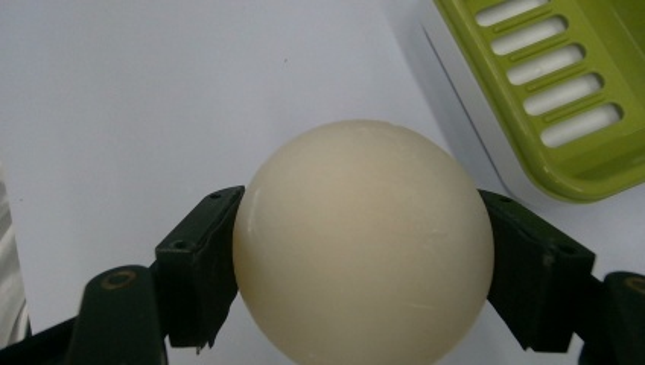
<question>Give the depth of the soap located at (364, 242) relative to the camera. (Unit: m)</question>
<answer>The soap located at (364, 242) sits about 0.066 m away.</answer>
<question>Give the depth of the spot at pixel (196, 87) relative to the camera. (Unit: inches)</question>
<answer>It's about 7.0 in away.</answer>
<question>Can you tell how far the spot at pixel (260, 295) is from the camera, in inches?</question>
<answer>Around 2.8 in.</answer>
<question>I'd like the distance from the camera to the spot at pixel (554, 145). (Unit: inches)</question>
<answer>6.1 in from the camera.</answer>
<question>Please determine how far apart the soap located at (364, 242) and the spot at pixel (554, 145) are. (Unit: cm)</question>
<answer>That's roughly 13.8 cm.</answer>
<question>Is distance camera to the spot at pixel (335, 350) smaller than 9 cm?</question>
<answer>Yes.</answer>
